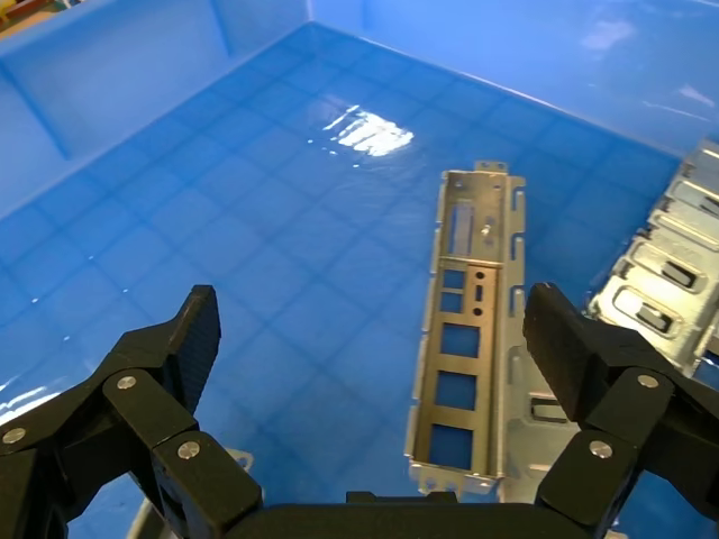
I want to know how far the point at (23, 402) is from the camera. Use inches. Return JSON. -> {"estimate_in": 7.4}
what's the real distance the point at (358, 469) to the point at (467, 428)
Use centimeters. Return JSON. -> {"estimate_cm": 4.0}
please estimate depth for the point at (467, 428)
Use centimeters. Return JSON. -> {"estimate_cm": 17.0}
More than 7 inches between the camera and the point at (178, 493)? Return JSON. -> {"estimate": false}
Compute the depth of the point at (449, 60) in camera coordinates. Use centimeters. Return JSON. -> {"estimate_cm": 29.4}
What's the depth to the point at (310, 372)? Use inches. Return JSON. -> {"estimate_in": 7.5}
